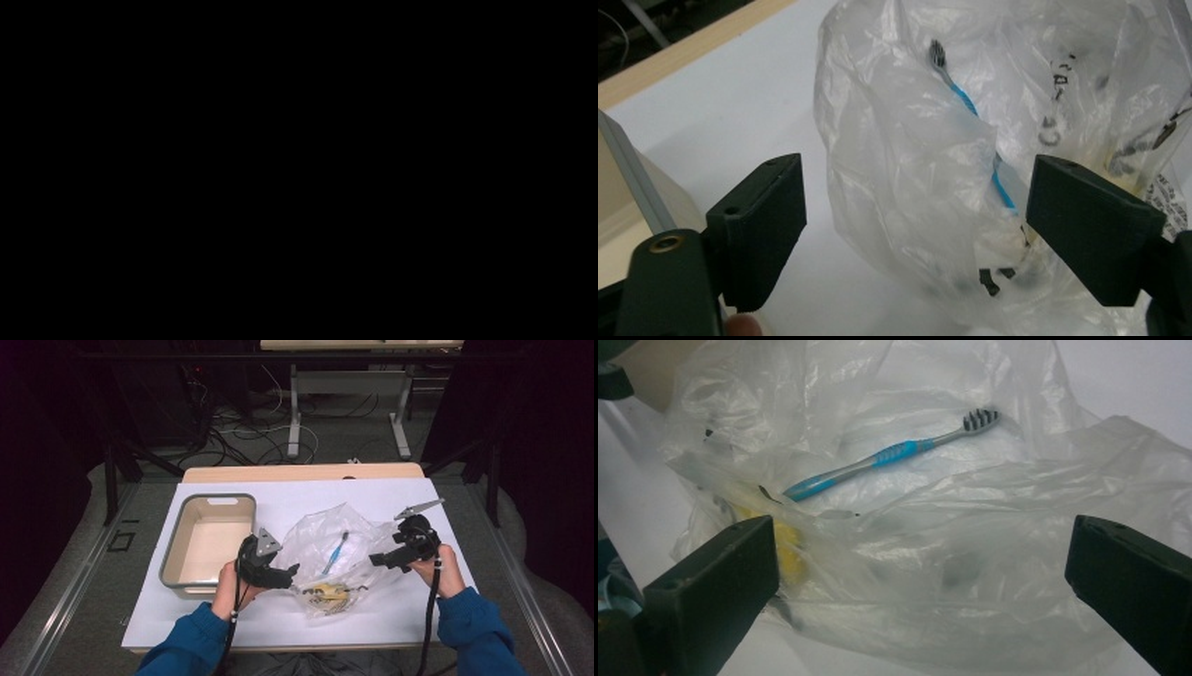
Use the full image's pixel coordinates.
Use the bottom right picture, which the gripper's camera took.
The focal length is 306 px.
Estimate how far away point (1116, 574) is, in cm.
7.2
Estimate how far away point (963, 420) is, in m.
0.237
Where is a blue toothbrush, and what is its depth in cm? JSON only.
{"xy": [892, 456], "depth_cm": 23.5}
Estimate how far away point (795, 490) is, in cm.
24.4
